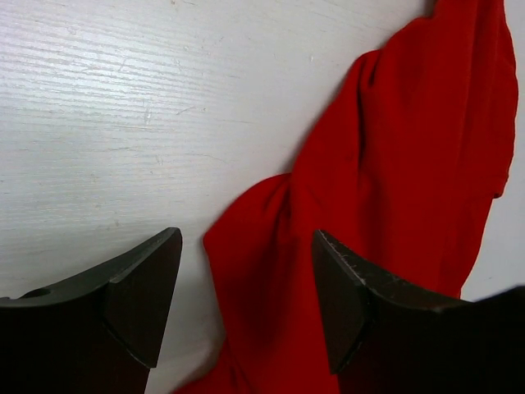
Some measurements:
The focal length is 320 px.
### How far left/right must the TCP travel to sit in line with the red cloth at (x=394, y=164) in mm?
98 right

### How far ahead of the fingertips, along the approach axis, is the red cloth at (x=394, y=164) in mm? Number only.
74

